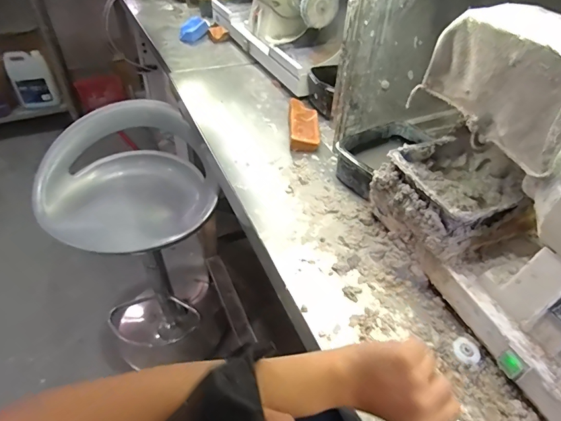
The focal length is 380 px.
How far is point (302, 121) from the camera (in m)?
0.806
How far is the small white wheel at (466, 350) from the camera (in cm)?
46.6
